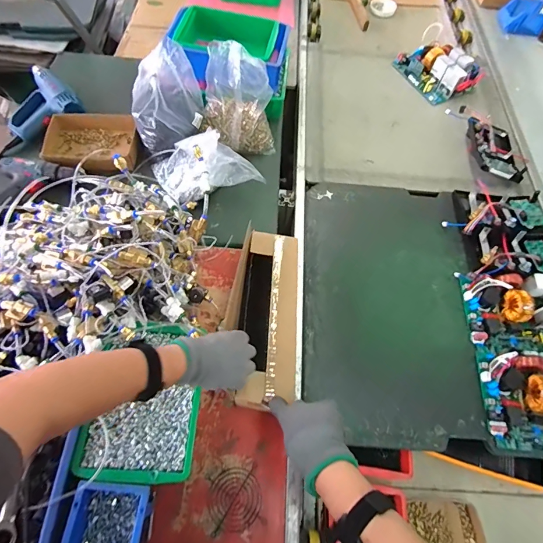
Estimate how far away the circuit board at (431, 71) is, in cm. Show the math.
Endpoints: (392, 62), (481, 77)
True size ≈ 28.1 cm
Size in the image = √((481 − 392)² + (77 − 62)²) = 90 px
Focal length ≈ 350 px
Depth = focal length × true size / size in the image = 350 × 28.1 / 90 = 109.3 cm
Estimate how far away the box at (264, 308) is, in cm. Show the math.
Endpoints: (260, 231), (258, 410)
True size ≈ 31.6 cm
Size in the image = √((260 − 258)² + (410 − 231)²) = 179 px
Depth = focal length × true size / size in the image = 350 × 31.6 / 179 = 61.8 cm
